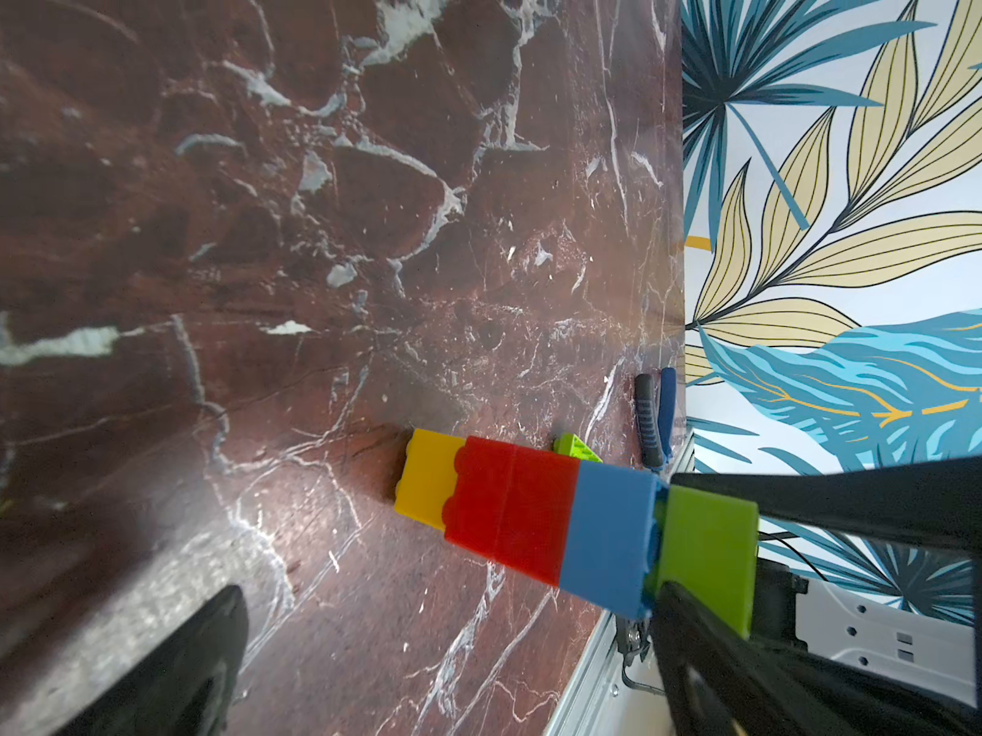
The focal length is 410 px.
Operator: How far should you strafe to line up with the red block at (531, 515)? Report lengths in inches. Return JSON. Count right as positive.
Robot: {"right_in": 0.9}
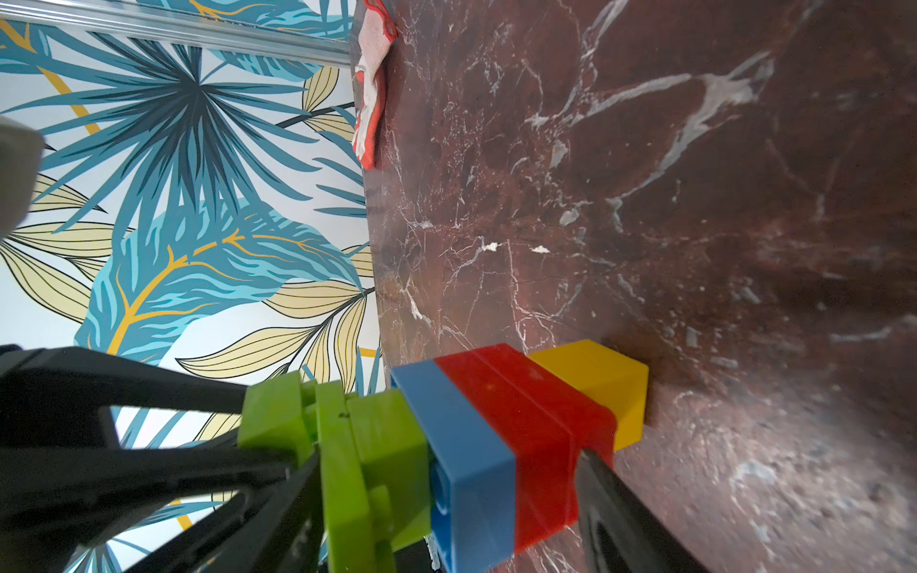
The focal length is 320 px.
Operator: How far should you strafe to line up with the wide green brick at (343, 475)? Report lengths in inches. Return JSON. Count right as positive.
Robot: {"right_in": -1.1}
